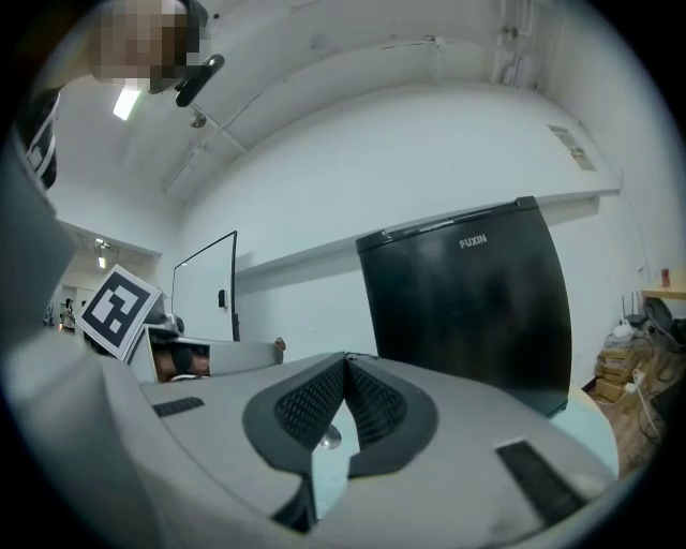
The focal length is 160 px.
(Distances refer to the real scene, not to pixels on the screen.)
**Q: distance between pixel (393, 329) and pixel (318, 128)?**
173.2 centimeters.

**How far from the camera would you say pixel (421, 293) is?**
25.7 centimeters.

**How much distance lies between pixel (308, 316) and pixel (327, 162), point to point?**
110.3 centimeters.

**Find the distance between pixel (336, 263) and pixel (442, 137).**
114.6 centimeters.

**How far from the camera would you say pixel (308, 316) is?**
102.5 centimeters.

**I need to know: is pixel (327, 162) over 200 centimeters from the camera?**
No.

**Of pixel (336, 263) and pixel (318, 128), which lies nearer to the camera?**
Pixel (336, 263).

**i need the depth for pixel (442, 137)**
82.1 centimeters.

